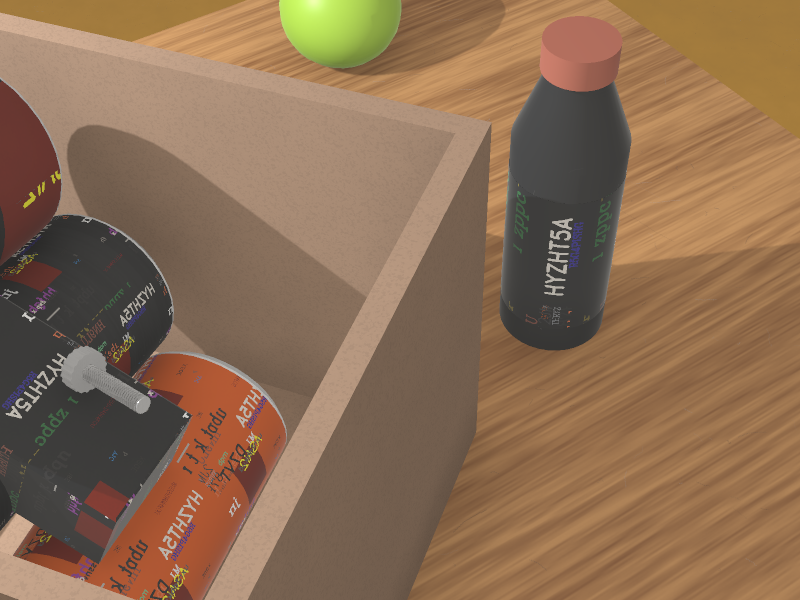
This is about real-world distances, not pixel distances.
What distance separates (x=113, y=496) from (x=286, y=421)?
150 millimetres

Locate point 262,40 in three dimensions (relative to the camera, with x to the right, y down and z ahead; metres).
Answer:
(-0.082, -0.156, 0.705)

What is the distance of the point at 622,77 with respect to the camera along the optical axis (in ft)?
2.213

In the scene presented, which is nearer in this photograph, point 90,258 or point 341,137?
point 341,137

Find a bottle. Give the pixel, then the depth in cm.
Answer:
(565, 188), 46.5 cm

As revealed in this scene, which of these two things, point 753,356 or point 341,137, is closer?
point 341,137

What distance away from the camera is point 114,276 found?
431mm

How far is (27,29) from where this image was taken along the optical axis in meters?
0.422

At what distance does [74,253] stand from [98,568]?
11.4 centimetres

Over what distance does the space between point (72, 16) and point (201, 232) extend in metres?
1.670

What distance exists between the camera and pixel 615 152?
461mm

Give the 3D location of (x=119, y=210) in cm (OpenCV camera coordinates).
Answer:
(-11.3, -3.6, 47.2)

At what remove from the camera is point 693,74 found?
0.675 m

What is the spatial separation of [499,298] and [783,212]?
158 mm

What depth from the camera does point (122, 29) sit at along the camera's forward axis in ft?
6.461

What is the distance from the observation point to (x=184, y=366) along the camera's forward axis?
44.6cm

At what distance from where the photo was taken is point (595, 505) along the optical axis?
1.580 ft

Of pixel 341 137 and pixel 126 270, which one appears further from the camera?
pixel 126 270
